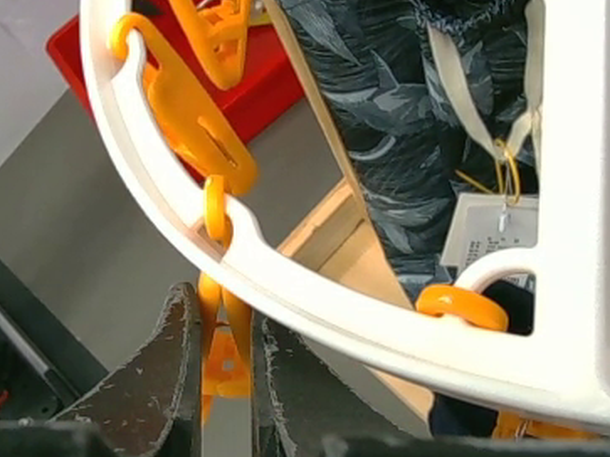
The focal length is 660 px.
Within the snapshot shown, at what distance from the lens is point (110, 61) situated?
15.9cm

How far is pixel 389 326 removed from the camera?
0.385 ft

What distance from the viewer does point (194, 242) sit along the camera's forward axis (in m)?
0.132

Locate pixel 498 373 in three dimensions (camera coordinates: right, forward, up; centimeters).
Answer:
(3.1, 10.9, -2.3)

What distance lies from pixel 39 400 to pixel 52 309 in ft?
0.332

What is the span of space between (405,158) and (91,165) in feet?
1.503

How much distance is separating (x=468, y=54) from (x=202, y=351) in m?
0.233

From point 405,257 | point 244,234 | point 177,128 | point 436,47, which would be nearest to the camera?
point 244,234

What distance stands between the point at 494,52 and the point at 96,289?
49.5cm

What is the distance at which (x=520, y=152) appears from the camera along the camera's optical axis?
1.155ft

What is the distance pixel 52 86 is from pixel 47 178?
0.189 m

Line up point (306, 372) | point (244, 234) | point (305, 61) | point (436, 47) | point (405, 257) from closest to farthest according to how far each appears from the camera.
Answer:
point (306, 372)
point (244, 234)
point (436, 47)
point (305, 61)
point (405, 257)

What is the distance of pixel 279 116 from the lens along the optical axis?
2.236 feet

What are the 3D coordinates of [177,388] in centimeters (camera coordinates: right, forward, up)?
(-1.7, 8.8, -2.2)

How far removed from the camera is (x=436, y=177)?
43.8 centimetres

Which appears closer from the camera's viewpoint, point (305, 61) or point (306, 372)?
point (306, 372)

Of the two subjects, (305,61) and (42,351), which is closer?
(305,61)

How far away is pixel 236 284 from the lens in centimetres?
12.5

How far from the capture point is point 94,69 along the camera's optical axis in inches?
6.14

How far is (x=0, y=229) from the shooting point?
762 mm

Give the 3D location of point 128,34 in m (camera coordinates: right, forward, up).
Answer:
(-0.044, 0.160, 0.049)

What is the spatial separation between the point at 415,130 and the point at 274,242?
0.238 metres
